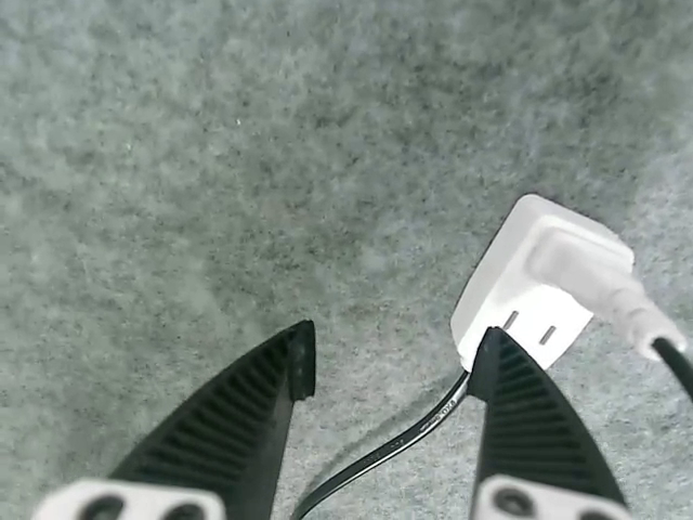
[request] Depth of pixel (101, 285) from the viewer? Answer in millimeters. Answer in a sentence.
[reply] Along the camera's viewing axis, pixel (101, 285) is 163 millimeters out.
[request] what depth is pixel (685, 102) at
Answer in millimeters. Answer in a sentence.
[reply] Measured from the camera, pixel (685, 102) is 128 millimeters away.
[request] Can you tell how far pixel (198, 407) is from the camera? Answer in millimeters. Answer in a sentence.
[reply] The camera is separated from pixel (198, 407) by 95 millimeters.
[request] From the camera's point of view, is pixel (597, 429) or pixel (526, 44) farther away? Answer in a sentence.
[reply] Of pixel (526, 44) and pixel (597, 429), the one farther from the camera is pixel (597, 429).
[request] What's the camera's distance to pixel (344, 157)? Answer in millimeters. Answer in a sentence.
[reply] The estimated depth of pixel (344, 157) from the camera is 139 millimeters.
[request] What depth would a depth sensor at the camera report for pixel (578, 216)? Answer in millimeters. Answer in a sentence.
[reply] In camera coordinates, pixel (578, 216) has a depth of 138 millimeters.
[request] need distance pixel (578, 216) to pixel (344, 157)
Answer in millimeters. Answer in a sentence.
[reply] The 3D distance between pixel (578, 216) and pixel (344, 157) comes to 68 millimeters.
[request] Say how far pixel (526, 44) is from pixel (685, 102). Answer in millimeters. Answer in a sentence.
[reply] In the real scene, pixel (526, 44) and pixel (685, 102) are separated by 45 millimeters, point to point.
